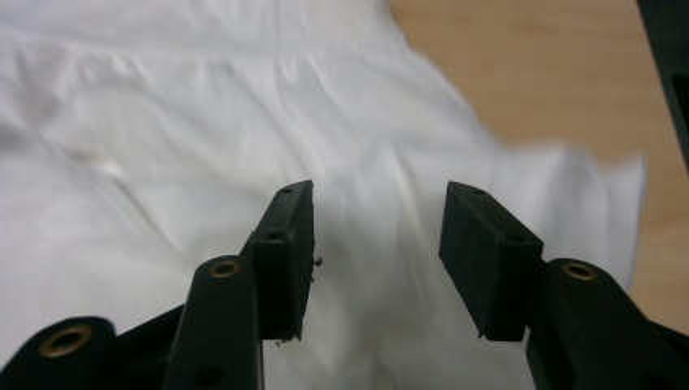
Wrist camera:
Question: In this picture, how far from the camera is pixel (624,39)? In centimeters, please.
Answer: Approx. 26.5 cm.

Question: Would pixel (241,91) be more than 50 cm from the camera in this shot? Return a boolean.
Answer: False

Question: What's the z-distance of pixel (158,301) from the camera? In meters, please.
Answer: Approx. 0.170 m.

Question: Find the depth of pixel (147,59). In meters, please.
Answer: Approx. 0.277 m.

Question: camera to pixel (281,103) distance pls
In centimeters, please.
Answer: Approx. 24.1 cm.

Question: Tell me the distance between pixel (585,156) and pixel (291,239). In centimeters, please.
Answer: Approx. 19.8 cm.

